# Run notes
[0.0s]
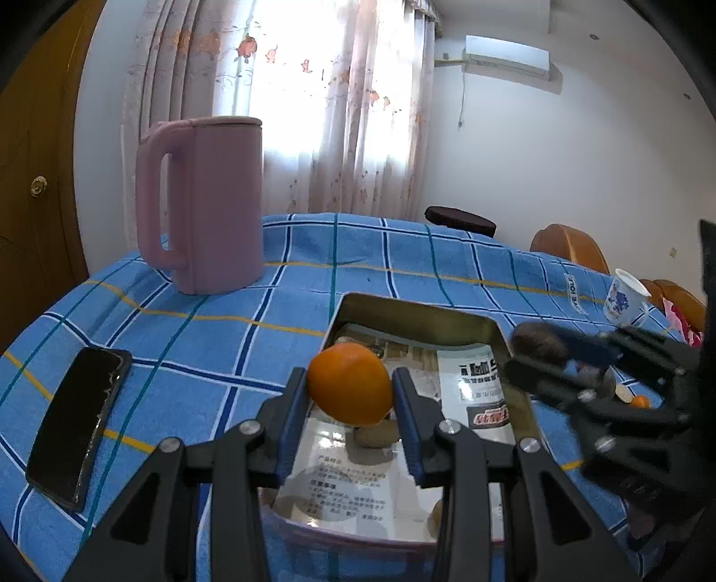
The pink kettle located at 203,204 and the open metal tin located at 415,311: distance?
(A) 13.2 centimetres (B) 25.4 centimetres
B
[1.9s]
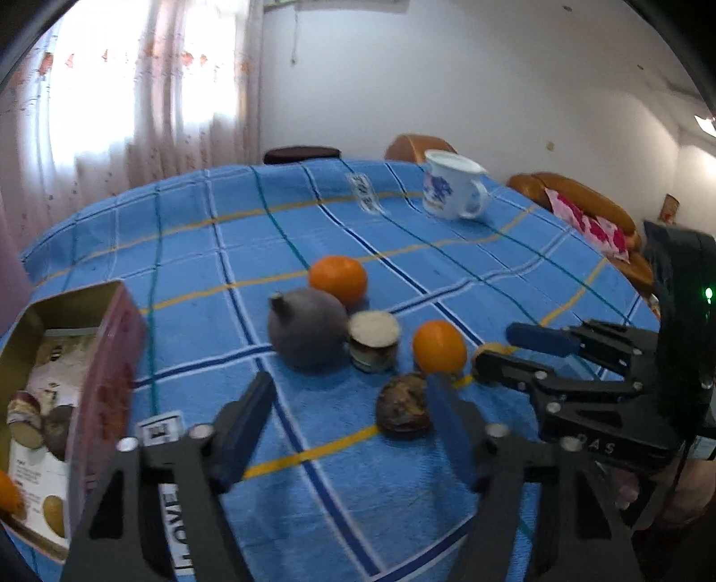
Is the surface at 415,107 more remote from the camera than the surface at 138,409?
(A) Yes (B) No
A
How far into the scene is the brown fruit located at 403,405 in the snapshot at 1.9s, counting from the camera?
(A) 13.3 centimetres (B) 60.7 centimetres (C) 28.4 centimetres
A
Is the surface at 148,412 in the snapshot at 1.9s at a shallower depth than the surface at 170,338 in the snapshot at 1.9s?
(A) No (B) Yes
B
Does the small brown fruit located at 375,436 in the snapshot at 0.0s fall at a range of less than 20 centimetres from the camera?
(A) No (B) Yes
B
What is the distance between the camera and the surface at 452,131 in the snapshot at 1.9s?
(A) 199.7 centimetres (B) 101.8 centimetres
A
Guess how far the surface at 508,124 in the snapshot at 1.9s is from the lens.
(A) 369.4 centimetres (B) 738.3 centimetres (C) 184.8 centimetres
C
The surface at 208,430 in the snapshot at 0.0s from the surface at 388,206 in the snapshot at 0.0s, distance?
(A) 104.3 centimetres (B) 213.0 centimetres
B
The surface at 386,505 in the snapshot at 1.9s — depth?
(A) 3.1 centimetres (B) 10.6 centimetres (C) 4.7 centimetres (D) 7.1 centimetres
B
